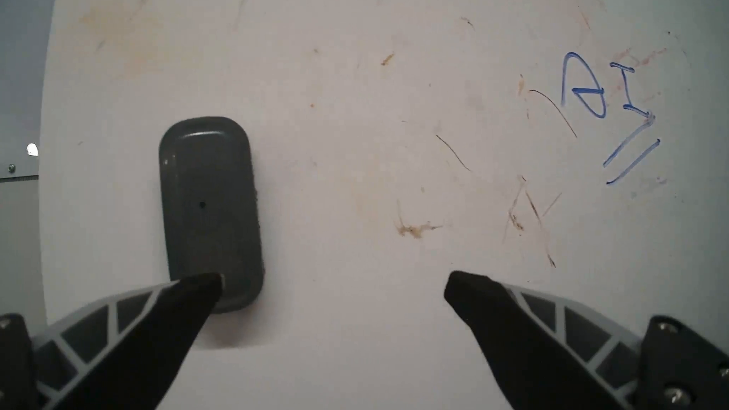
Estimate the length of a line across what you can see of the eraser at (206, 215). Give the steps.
Actual size ~ 6.3 cm
Edges: (163, 220), (258, 210)
Size in pixels = sqrt((258 - 163)**2 + (220 - 210)**2) = 96 px
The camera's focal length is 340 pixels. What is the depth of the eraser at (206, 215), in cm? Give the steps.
Distance from the camera = focal length * actual size / size in pixels = 340 * 6.3 / 96 = 22.3 cm
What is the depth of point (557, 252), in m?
0.273
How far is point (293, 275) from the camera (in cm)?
25.2
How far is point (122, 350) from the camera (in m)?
0.066
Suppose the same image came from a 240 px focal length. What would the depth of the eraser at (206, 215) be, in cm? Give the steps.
Distance from the camera = focal length * actual size / size in pixels = 240 * 6.3 / 96 = 15.8 cm
